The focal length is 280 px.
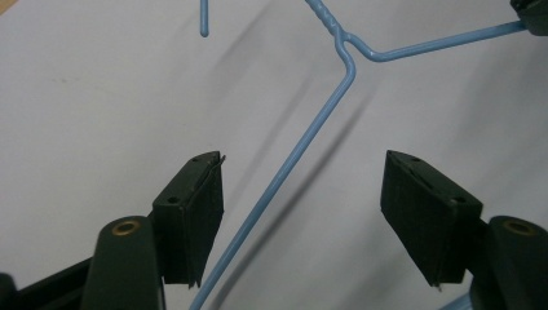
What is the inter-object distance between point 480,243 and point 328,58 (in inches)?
5.34

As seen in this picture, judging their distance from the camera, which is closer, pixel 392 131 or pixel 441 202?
pixel 441 202

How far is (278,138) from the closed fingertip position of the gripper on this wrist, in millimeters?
50

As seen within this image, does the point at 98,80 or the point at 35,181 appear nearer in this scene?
the point at 35,181

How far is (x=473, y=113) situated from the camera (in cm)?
15.2

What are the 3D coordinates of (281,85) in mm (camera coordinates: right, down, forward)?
(5, -42, 171)

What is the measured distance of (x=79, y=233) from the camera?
153mm

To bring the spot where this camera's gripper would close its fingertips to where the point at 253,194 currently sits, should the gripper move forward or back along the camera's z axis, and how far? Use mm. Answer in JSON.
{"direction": "forward", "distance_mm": 38}

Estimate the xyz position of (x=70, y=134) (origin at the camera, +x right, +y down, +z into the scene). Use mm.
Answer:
(-128, -12, 175)

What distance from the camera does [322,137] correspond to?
0.514 feet

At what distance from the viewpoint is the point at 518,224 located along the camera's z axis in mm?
65

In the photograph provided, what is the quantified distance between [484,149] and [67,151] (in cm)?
23.9

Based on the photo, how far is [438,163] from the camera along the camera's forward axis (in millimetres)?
145

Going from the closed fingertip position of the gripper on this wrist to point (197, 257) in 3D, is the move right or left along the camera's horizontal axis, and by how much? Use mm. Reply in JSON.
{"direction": "left", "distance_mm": 31}

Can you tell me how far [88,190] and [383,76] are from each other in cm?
18.5

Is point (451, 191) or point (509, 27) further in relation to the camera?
point (509, 27)

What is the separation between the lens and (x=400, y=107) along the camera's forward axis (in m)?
0.16

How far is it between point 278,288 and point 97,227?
104 mm

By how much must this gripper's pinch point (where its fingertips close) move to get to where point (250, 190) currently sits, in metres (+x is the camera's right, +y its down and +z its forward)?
(-0.023, 0.013, 0.039)

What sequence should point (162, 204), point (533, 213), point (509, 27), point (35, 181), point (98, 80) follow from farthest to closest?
point (98, 80) > point (35, 181) > point (533, 213) > point (509, 27) > point (162, 204)

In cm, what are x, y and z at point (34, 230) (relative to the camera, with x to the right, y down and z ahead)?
(-13.4, 4.3, 15.6)

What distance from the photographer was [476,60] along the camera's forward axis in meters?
0.16

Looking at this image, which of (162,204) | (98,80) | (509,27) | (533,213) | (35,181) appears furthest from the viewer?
(98,80)

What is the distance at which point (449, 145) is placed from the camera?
0.15m

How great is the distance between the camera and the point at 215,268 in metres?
0.14

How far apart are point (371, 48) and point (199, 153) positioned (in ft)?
0.40

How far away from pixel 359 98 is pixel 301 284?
4.16 inches
